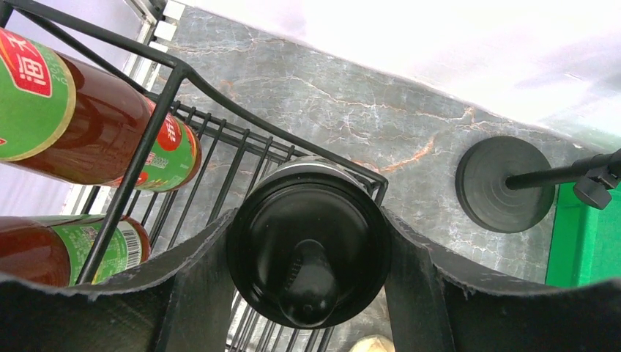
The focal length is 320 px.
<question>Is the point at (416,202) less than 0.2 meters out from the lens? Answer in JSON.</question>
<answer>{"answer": false}</answer>
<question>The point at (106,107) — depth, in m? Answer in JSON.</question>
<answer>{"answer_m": 0.124}</answer>
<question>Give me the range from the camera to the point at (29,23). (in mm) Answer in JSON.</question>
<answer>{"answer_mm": 287}</answer>
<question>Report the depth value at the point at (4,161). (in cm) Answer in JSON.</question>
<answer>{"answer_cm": 10.3}</answer>
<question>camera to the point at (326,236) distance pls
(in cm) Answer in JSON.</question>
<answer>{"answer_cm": 11.6}</answer>
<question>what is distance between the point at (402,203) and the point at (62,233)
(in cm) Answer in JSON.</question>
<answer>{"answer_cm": 31.8}</answer>
